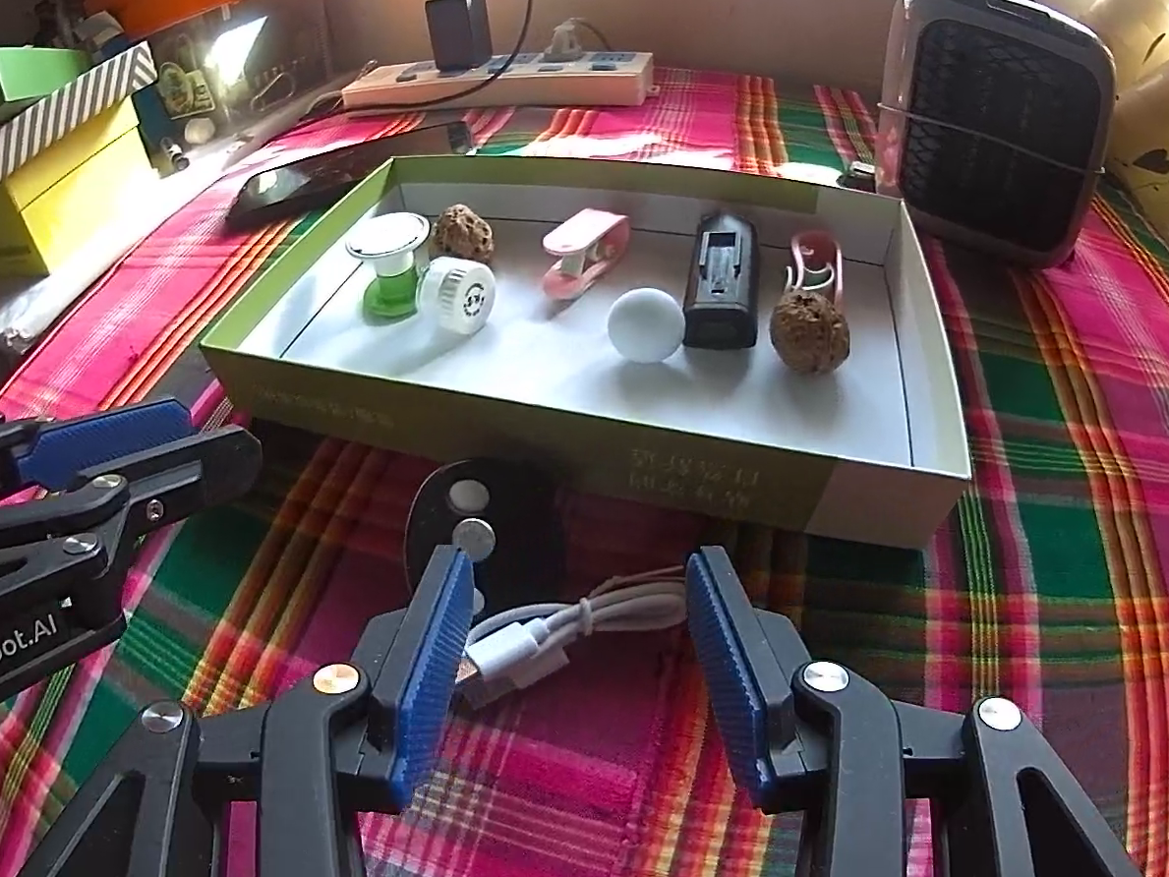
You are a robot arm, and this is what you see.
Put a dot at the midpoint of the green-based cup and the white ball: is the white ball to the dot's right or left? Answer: Right.
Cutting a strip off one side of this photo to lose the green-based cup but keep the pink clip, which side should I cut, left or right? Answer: Left.
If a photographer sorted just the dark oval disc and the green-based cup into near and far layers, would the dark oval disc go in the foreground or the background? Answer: The foreground.
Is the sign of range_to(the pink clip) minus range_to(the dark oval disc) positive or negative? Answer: Positive.
